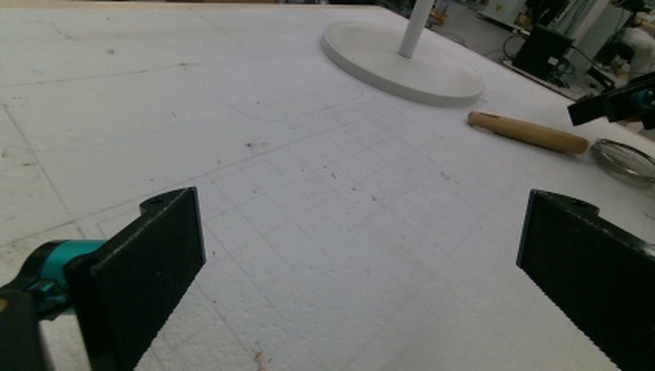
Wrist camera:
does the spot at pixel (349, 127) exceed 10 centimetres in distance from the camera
yes
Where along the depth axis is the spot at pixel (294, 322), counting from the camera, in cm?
Its depth is about 14.4 centimetres.
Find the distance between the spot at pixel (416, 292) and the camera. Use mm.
The spot at pixel (416, 292) sits about 173 millimetres away.
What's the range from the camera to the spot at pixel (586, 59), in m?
The camera is 2.504 metres from the spot at pixel (586, 59).
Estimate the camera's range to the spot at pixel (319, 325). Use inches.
Roughly 5.7 inches.
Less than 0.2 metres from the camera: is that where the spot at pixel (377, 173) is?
no
